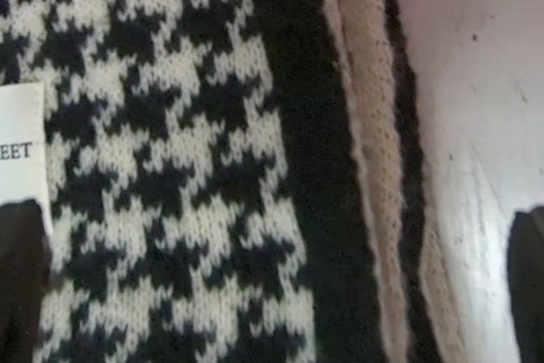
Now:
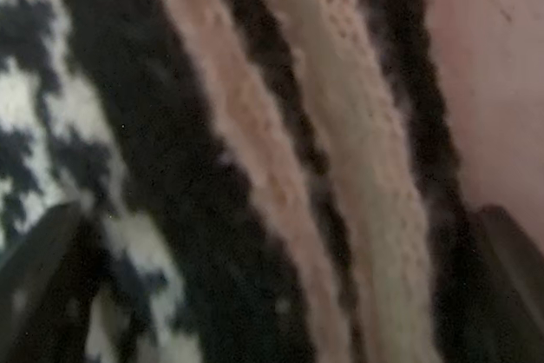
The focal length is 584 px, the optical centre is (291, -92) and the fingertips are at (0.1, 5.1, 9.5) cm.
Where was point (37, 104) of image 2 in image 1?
out of view
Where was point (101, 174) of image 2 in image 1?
[226, 21]
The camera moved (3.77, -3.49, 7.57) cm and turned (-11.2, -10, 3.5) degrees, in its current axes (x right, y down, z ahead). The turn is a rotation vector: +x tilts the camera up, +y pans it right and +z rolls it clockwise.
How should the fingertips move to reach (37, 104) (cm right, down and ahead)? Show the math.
Same point in image 1: out of view, so can't triangulate
Depth ≈ 8.3 cm
Right of the camera ≈ -3.6 cm
Down from the camera ≈ 2.6 cm
From the fingertips = (right, down, depth) - fingertips = (-3.6, 2.6, 8.3) - (0.1, 5.1, 9.5) = (-3.7, -2.5, -1.2) cm
Is that point where the fingertips would close? no
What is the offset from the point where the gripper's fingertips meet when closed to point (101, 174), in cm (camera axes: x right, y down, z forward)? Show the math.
Same point in image 1: (226, 21)
Lens distortion: small
Without the rotation = (226, 21) rotated by (11.2, 10, -3.5) degrees = (332, -94)
Shift in y = -94 - 174 = -268 px
Pixels from centre = -94 - (-92) = -2 px
Depth = (focal length · move down - pixels from centre · move ahead) / shift = (584 · (-3.49) - (-2) · 7.57) / (-268) = (-2038.16 - (-15.14)) / (-268) = -2023.02 / (-268) = 7.5 cm
Right of the camera ≈ -2.4 cm
Down from the camera ≈ 3.2 cm
From the fingertips = (right, down, depth) - fingertips = (-2.4, 3.2, 7.5) - (0.1, 5.1, 9.5) = (-2.5, -1.9, -2.0) cm
Is that point where the fingertips would close? no
